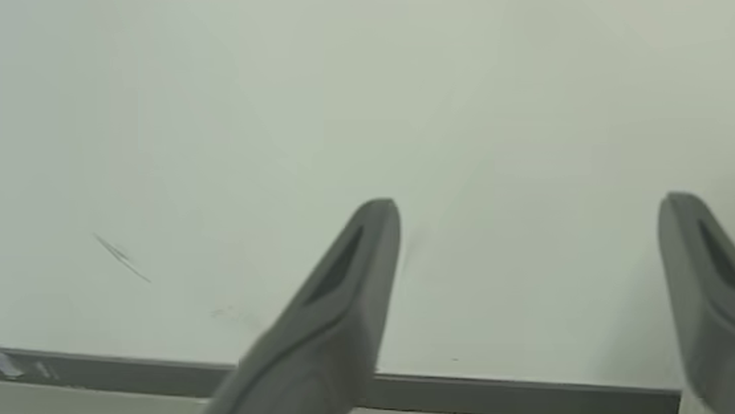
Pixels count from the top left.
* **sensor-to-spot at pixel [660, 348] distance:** 47.7 centimeters
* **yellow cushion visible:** false
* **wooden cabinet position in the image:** not found
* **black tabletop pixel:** no black tabletop in view
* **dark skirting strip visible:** true
